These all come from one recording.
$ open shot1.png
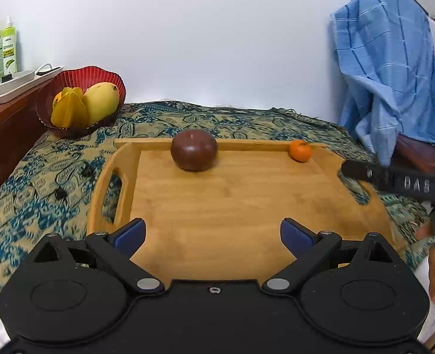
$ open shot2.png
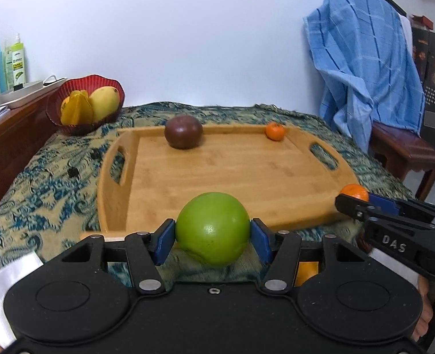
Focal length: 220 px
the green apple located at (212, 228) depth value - 0.128 metres
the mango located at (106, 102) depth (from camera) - 0.423 metres
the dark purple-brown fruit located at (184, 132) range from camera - 0.334 metres
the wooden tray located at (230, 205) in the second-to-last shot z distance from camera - 0.263 metres
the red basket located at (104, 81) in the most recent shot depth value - 0.509 metres
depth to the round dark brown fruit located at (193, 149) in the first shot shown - 0.285 metres
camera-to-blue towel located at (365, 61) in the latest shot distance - 0.574 metres
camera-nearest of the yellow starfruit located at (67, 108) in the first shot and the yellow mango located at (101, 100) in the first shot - the yellow starfruit
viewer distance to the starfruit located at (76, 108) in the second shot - 0.370 metres
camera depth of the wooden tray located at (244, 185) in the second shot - 0.288 metres
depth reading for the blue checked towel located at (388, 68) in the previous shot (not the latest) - 0.474 metres
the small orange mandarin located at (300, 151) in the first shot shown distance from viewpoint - 0.344 metres
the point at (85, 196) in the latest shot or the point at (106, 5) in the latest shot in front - the point at (85, 196) in the latest shot
